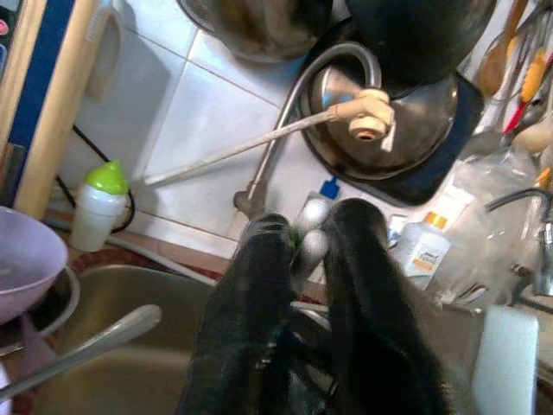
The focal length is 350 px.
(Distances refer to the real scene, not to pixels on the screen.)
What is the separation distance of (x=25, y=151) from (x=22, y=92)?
52mm

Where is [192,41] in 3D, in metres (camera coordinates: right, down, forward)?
(-0.121, -0.229, 0.482)

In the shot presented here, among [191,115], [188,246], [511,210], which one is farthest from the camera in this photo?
[511,210]

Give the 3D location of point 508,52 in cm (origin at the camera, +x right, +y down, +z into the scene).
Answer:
(44.3, -29.8, 66.7)

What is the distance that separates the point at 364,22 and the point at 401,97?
0.438 feet

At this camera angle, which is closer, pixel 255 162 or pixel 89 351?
pixel 89 351

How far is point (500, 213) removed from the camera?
0.689m

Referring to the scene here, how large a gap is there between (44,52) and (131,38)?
18.4 centimetres

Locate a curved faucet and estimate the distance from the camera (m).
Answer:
[295,96], 0.531 m

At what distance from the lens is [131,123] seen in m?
0.483

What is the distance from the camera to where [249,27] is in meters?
0.415

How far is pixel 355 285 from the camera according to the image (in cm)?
6.5

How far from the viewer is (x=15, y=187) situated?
1.045 feet

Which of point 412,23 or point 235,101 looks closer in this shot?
point 412,23

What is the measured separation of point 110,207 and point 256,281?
1.277 feet

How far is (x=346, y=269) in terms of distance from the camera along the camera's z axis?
0.070 metres

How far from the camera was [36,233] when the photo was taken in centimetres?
29.9

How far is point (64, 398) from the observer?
38.6cm
